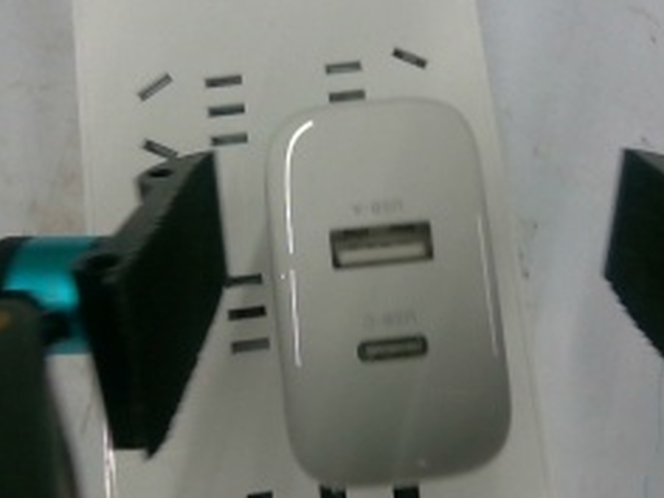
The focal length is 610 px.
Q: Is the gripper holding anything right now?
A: No, its black jaws are open and not holding anything.
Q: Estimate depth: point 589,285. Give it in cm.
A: ~15.2 cm
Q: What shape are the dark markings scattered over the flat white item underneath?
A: Short slots or dashes
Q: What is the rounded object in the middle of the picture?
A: A white USB charger
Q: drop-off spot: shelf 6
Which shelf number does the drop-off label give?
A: The label gives shelf 6.
